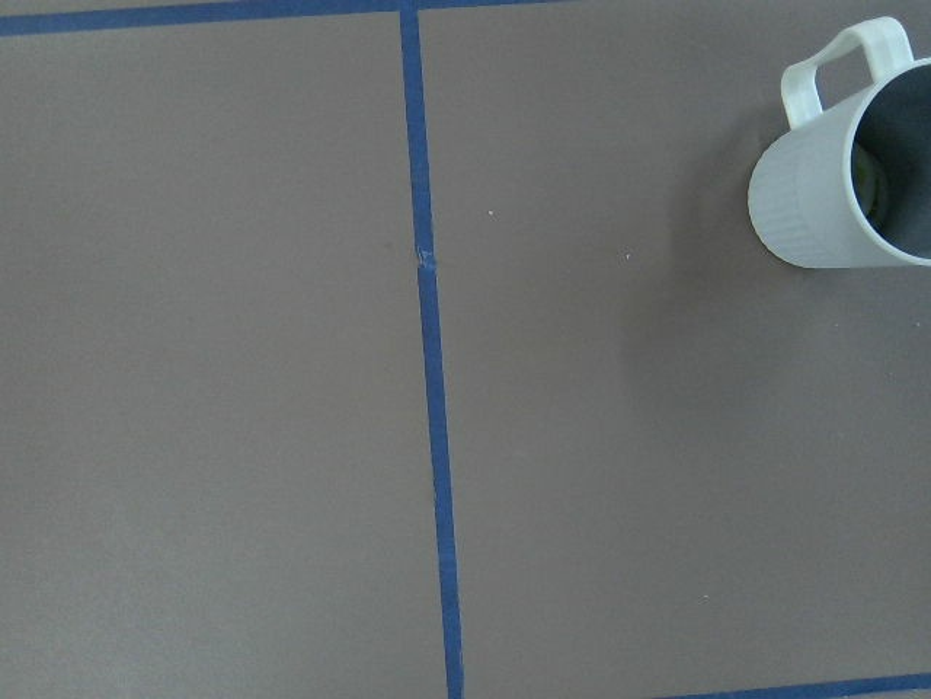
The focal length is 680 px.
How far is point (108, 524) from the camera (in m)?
0.37
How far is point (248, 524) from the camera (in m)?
0.37
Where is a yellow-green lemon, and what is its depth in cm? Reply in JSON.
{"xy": [869, 172], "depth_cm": 36.7}
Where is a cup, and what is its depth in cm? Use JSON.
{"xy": [841, 165], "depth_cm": 28.8}
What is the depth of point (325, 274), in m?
0.36
